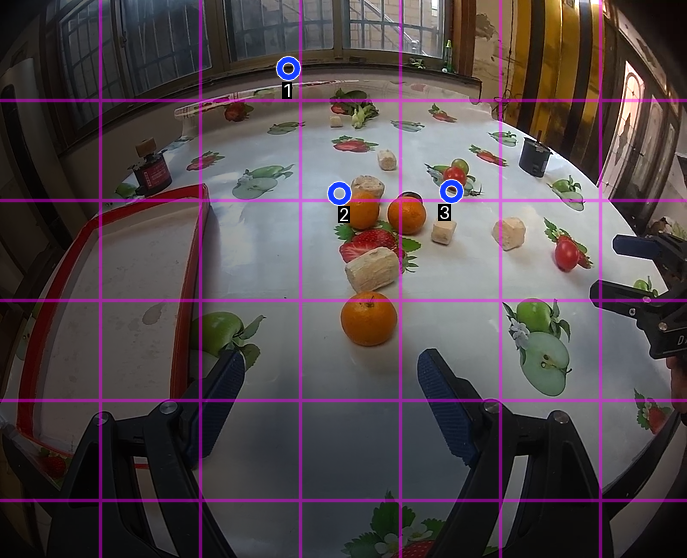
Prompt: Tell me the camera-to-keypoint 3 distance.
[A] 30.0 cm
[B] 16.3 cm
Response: [A]

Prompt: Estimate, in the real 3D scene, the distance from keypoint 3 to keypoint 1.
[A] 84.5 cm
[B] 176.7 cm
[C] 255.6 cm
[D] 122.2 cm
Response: [D]

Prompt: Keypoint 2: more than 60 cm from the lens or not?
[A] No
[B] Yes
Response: [A]

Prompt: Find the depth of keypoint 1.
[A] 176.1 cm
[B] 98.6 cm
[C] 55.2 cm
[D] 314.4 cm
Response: [B]

